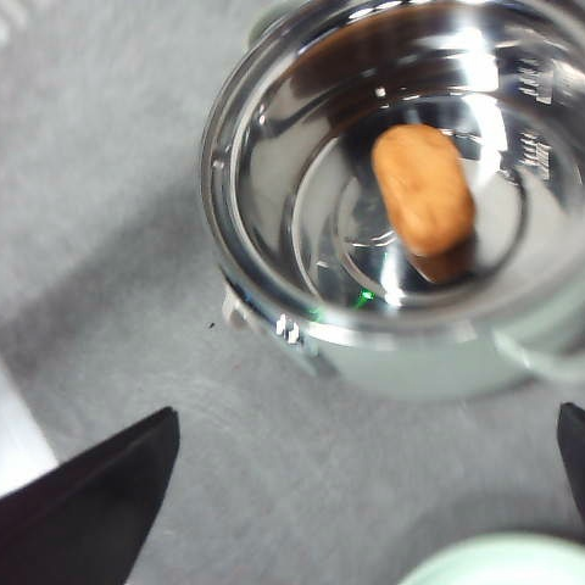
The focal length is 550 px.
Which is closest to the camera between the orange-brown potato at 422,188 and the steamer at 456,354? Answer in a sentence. From the camera's viewpoint, the closer of the orange-brown potato at 422,188 and the steamer at 456,354 is the steamer.
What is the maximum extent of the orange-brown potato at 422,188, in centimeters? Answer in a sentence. Judging from the image, the orange-brown potato at 422,188 is about 8 centimeters long.
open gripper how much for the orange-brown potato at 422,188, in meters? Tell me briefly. Edge to edge, the orange-brown potato at 422,188 spans 0.05 meters.
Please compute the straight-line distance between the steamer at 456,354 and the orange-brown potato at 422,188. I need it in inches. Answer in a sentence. The steamer at 456,354 and the orange-brown potato at 422,188 sit about 4 inches from each other.
